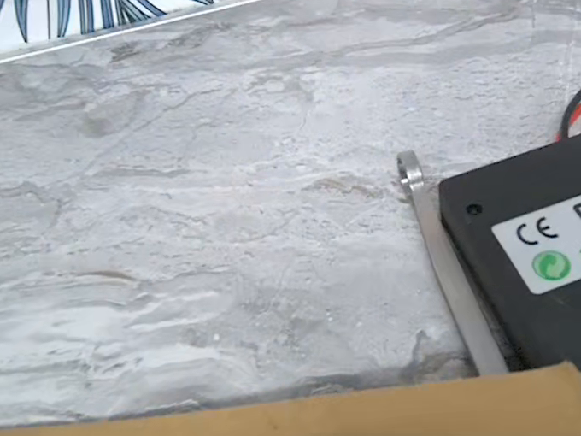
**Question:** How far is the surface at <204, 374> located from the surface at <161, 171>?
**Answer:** 11.6 cm

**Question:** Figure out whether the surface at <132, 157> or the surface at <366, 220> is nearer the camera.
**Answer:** the surface at <366, 220>

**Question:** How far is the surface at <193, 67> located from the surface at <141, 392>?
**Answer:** 19.9 cm

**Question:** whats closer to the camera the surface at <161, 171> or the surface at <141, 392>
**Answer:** the surface at <141, 392>

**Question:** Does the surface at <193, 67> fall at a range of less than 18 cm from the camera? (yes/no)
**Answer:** no

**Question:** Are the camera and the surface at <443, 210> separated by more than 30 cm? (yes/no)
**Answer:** no

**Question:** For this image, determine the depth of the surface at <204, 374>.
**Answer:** 20.6 cm

